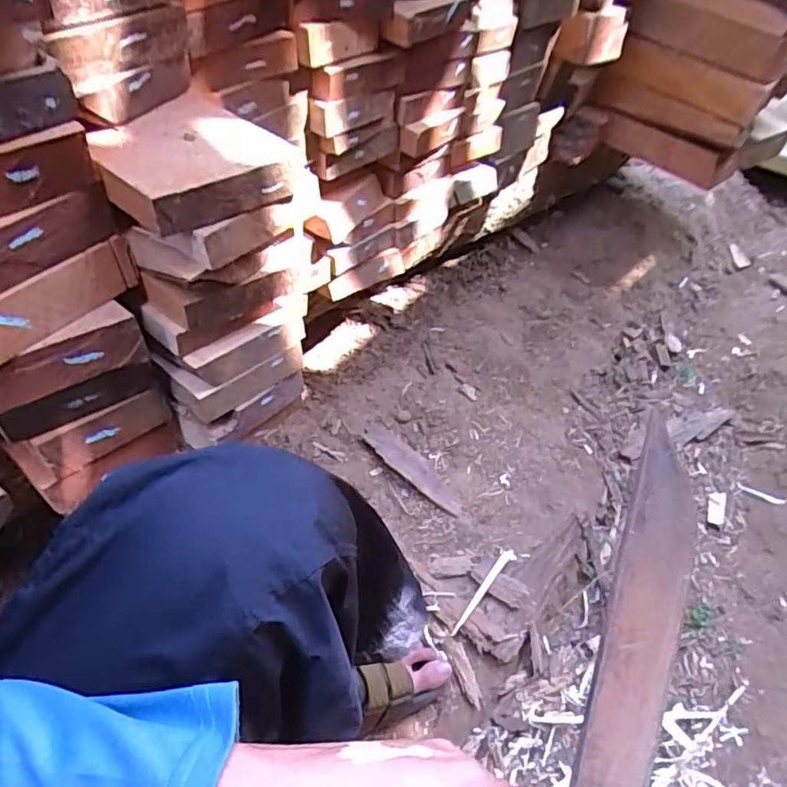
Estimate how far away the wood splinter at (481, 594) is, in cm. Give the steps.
Endpoints: (513, 549), (450, 632)
Actual size ≈ 13.6 cm
Size in the image = √((513 - 450)² + (632 - 549)²) = 104 px
Focal length ≈ 610 px
Depth = focal length × actual size / size in the image = 610 × 13.6 / 104 = 79.8 cm
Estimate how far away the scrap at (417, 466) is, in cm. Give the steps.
Endpoints: (365, 429), (462, 511)
Actual size ≈ 19.4 cm
Size in the image = √((462 - 365)² + (511 - 429)²) = 127 px
Depth = focal length × actual size / size in the image = 610 × 19.4 / 127 = 93.2 cm
